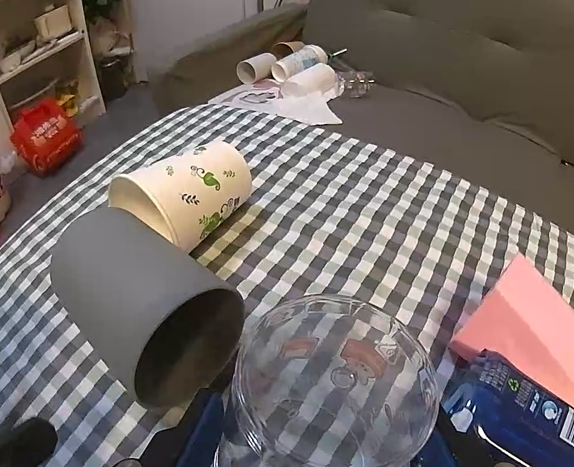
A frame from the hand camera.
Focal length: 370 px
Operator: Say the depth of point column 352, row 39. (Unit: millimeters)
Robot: 975
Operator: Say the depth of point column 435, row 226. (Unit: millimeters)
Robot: 266
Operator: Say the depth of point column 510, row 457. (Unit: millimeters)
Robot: 95
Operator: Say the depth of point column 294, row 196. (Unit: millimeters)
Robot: 291
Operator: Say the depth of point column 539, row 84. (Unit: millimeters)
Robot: 730
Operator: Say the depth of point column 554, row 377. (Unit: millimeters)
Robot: 130
